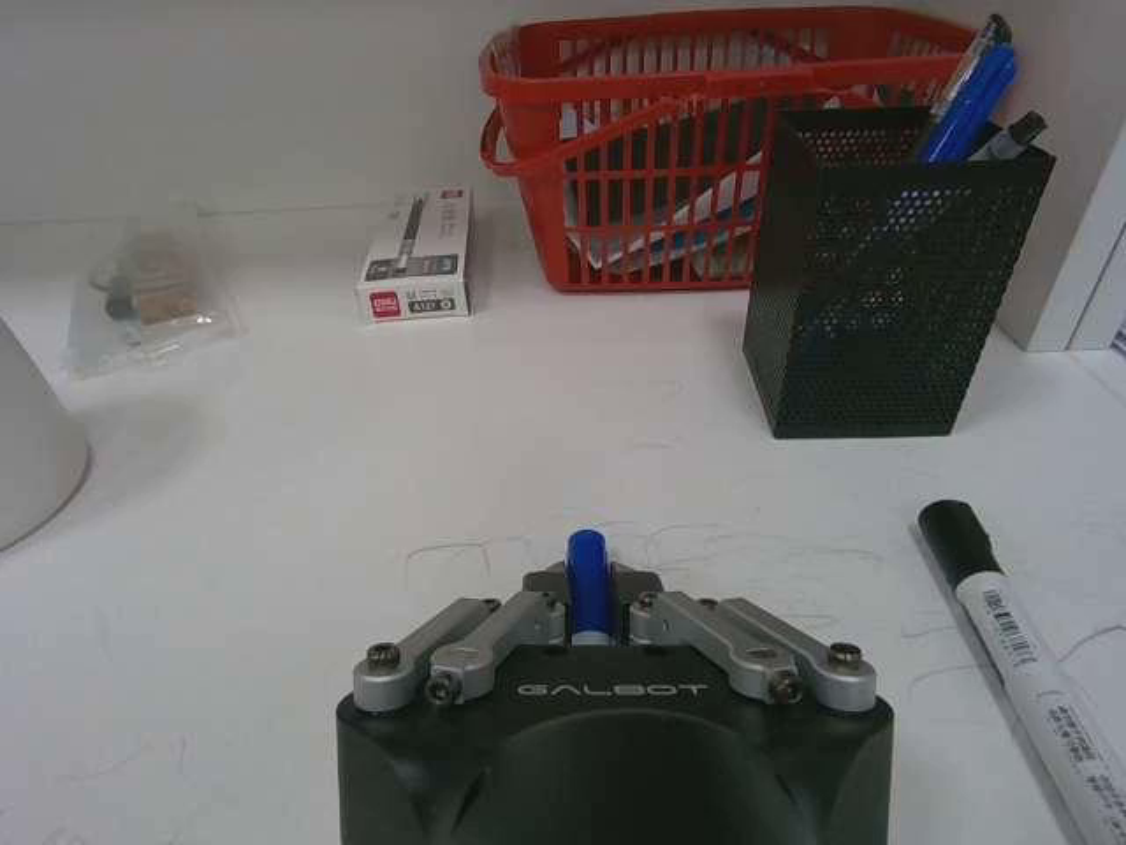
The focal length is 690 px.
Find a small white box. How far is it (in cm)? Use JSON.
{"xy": [419, 257], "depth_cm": 38.5}
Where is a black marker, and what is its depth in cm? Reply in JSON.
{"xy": [1026, 648], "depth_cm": 18.4}
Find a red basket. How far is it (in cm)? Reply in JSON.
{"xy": [651, 168], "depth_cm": 32.7}
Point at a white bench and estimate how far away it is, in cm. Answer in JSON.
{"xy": [264, 580], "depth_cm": 23.6}
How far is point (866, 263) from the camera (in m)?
0.232
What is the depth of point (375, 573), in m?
0.236
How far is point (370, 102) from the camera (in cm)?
47.8
